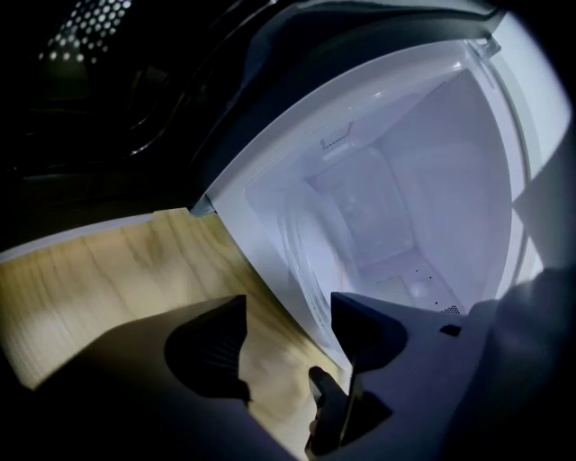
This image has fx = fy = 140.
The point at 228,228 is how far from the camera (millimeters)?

101

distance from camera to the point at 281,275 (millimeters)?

105

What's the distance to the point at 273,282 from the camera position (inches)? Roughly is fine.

4

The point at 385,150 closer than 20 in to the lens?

yes

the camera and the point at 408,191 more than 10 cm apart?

yes

